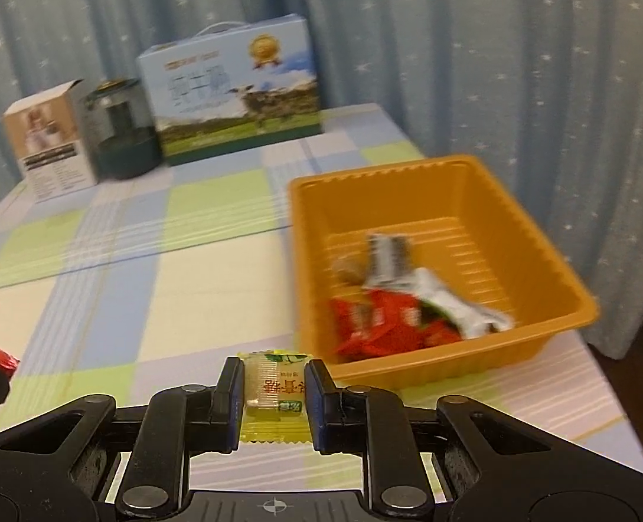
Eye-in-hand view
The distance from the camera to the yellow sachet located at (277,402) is 12.6 cm.
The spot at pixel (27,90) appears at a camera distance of 94.6 cm.
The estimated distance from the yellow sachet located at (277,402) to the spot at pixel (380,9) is 85.5 cm.
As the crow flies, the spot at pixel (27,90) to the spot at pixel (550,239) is 149.1 cm.
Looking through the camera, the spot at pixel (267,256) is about 48.5 cm away.
